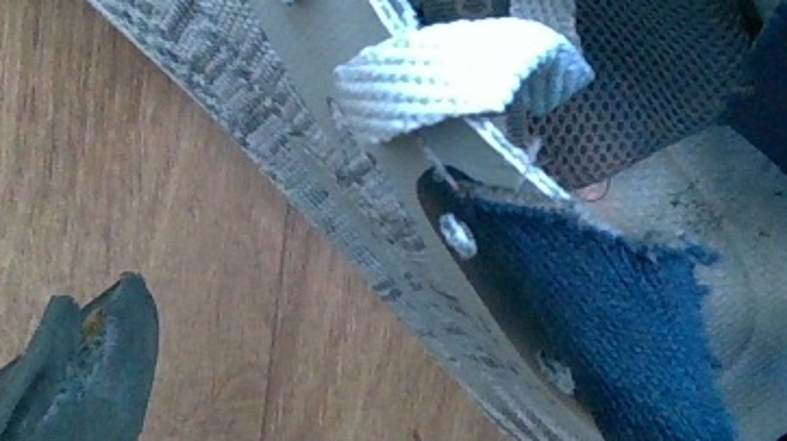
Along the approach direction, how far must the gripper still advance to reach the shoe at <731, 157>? About 5 centimetres along the axis.
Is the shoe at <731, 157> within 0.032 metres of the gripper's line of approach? No.
